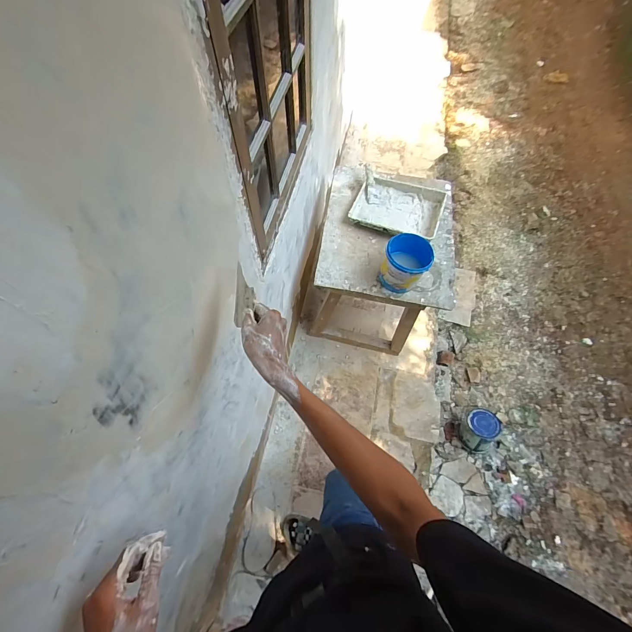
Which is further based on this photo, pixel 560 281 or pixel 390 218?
pixel 560 281

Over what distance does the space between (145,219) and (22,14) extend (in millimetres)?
185

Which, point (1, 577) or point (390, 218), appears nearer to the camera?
point (1, 577)

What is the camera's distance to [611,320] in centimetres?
204.3

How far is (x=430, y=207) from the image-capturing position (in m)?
1.386

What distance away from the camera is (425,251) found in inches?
44.03

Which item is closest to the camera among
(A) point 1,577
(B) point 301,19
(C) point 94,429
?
(A) point 1,577

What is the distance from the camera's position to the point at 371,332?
68.19 inches

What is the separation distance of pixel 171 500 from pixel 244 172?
2.135 ft

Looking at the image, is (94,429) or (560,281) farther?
(560,281)

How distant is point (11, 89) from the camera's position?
0.703ft

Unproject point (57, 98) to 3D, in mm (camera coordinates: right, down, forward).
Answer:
(-196, -165, 244)

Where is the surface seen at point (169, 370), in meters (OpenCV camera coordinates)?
(-0.228, 0.084, 0.498)

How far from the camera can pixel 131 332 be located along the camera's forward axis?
392 millimetres

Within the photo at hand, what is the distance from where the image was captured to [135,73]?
12.53 inches

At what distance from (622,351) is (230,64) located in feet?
8.337

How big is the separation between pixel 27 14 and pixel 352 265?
43.15 inches

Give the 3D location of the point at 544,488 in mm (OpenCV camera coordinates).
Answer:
(1117, 842, 1574)

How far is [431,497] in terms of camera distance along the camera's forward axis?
4.996 ft

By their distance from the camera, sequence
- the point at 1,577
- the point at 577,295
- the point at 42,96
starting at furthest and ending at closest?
the point at 577,295 → the point at 1,577 → the point at 42,96

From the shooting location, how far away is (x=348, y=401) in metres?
1.544

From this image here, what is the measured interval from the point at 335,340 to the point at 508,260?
1.408 meters

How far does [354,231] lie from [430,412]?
36.56 inches
